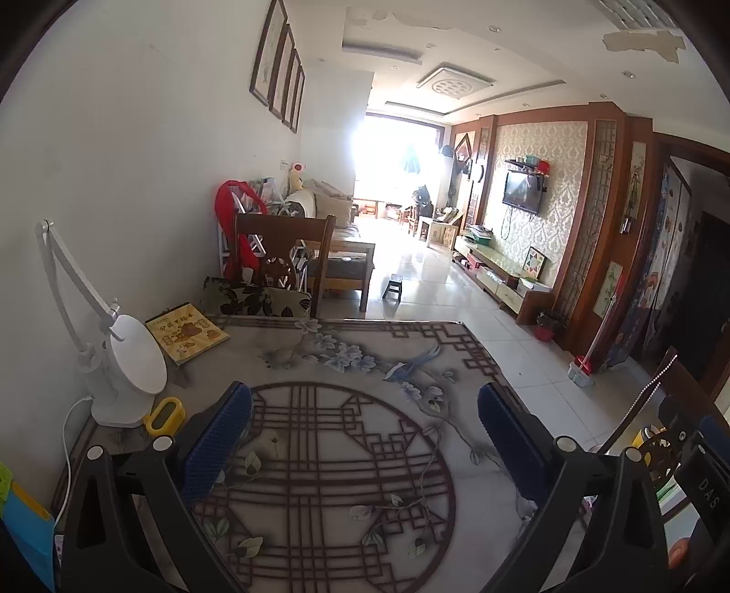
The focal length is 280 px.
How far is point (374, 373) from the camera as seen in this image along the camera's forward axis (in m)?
0.562

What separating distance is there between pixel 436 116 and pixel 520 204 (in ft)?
8.529

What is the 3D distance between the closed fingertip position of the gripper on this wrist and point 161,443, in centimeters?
9.3

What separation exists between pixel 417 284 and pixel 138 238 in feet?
9.118

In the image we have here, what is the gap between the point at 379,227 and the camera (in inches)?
195.89

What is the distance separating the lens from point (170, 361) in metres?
0.487

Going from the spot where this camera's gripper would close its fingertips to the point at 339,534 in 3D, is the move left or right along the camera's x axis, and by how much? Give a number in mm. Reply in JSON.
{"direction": "left", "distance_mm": 32}

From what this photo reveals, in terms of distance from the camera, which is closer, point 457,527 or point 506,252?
point 457,527

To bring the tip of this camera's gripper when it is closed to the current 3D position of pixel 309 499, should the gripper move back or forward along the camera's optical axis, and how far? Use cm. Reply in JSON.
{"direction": "forward", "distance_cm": 17.7}

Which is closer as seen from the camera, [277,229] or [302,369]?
[302,369]

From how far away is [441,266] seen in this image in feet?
12.251

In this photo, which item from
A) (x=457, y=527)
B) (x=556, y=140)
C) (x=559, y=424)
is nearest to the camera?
(x=457, y=527)

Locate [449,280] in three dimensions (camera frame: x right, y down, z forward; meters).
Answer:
(1.028, -0.324, 3.304)

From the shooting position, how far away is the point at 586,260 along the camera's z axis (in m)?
1.899

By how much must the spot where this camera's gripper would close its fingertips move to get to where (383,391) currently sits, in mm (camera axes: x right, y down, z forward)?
(36, 125, 389)

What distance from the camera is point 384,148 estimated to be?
4.562 metres

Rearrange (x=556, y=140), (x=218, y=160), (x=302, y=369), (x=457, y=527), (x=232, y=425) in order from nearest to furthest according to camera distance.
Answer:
1. (x=232, y=425)
2. (x=457, y=527)
3. (x=302, y=369)
4. (x=218, y=160)
5. (x=556, y=140)

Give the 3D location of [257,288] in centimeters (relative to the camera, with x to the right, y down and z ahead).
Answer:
(-34.5, -6.2, 85.4)

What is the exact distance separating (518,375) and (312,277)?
5.705 ft

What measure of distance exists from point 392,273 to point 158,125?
2889 millimetres

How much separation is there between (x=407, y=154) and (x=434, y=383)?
5088mm

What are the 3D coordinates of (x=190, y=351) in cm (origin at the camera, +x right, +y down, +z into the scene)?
(-38.1, 9.5, 52.1)

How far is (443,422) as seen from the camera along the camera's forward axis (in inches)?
18.16

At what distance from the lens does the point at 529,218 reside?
275.6cm

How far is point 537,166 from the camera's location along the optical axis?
2387 millimetres

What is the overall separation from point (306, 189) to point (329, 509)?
341.1 cm
